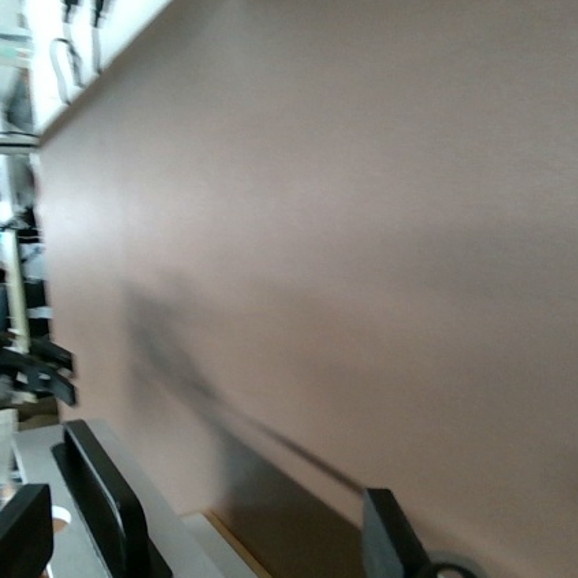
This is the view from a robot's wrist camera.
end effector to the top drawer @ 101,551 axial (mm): 108
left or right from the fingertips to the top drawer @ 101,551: left
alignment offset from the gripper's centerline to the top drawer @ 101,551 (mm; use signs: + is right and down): -65, 84
